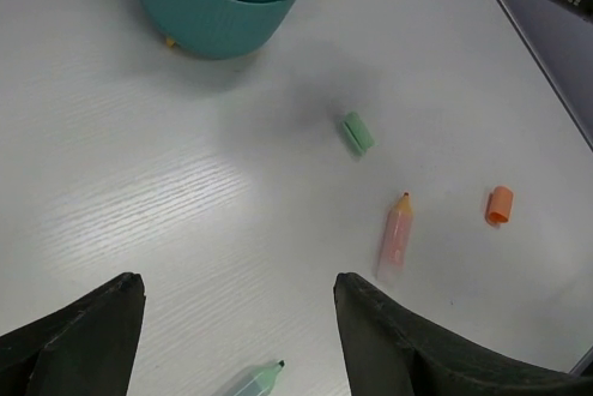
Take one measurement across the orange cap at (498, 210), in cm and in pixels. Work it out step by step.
Actual size ≈ 4.5 cm
Edges: (496, 224), (503, 186)
Size in the image = √((503 − 496)² + (224 − 186)²) = 39 px
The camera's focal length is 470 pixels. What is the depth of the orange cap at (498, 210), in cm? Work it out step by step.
Depth = focal length × actual size ÷ size in the image = 470 × 4.5 ÷ 39 = 54.2 cm
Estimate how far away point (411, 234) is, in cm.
48.9
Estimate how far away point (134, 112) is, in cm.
41.3
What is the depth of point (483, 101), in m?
0.595
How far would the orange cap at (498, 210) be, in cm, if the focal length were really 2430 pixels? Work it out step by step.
Depth = focal length × actual size ÷ size in the image = 2430 × 4.5 ÷ 39 = 280.4 cm
